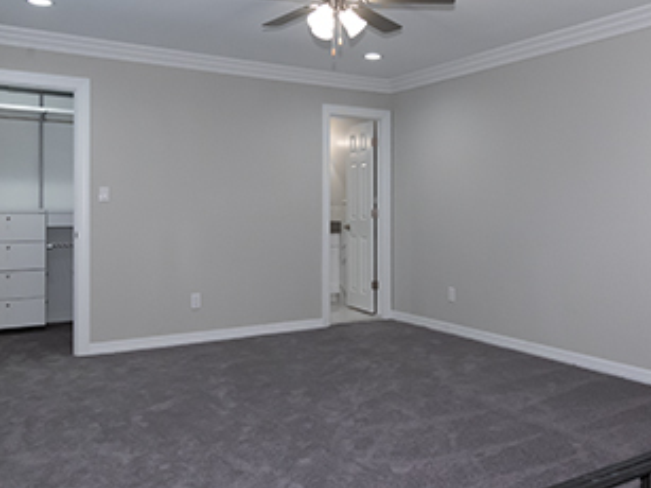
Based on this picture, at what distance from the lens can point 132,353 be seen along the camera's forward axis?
5.38 m

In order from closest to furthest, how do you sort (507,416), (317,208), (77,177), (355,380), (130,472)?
1. (130,472)
2. (507,416)
3. (355,380)
4. (77,177)
5. (317,208)

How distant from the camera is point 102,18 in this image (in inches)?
181

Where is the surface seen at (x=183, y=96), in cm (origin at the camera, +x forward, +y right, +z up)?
(562, -118, 126)

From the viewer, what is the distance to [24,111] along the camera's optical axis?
656cm

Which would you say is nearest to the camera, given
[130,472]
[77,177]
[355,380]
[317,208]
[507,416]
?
[130,472]

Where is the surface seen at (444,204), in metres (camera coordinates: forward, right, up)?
(5.93, 1.11, 0.37)

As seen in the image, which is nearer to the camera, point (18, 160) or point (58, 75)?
point (58, 75)

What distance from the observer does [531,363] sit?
15.6 feet

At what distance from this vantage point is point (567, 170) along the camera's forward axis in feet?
15.4

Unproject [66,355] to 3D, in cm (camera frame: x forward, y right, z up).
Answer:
(536, -198, -85)

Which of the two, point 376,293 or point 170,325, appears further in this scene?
point 376,293

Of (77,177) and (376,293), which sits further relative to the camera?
(376,293)

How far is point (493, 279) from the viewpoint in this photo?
5399mm

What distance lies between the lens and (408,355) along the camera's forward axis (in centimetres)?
512

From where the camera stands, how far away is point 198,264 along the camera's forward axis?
5753 mm

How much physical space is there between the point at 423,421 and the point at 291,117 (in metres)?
3.38

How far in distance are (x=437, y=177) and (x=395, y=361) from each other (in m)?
1.91

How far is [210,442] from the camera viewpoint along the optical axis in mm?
3378

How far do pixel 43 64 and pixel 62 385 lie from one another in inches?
94.5

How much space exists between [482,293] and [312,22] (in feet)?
9.83

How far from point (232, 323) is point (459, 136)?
261cm

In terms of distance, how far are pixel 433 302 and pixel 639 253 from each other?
2.25 metres
